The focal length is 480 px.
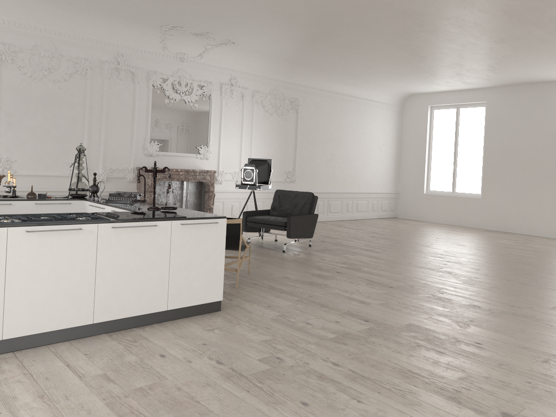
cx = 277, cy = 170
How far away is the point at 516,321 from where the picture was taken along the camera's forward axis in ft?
15.2

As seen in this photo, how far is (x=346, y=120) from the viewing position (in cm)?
1321

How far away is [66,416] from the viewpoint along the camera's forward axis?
2528mm

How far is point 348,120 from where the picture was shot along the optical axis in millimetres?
13270

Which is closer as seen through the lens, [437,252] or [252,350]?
[252,350]

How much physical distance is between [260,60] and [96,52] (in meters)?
3.65

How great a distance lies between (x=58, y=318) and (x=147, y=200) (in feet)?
17.8

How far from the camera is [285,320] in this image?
169 inches

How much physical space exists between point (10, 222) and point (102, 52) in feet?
19.6

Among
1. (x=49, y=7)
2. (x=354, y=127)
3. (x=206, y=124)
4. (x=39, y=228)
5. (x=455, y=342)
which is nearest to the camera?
(x=39, y=228)

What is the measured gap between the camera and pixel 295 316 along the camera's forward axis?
442 cm

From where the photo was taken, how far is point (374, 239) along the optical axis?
9.86 m

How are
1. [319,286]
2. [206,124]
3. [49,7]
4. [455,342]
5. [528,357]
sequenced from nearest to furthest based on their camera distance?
[528,357]
[455,342]
[319,286]
[49,7]
[206,124]

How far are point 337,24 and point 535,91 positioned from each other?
22.5 feet

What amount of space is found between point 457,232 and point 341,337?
886 cm

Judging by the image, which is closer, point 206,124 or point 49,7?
point 49,7

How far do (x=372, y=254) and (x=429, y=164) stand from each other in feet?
23.8

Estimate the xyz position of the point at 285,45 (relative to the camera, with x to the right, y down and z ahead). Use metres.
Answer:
(0.15, -2.50, 9.60)

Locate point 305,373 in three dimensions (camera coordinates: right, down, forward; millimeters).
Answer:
(187, 1359, 3211)

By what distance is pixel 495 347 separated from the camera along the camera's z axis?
3896 mm

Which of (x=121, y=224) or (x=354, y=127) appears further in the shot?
(x=354, y=127)

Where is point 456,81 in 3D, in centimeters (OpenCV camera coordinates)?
(458, -228, 1232)

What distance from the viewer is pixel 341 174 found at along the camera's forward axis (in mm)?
13157
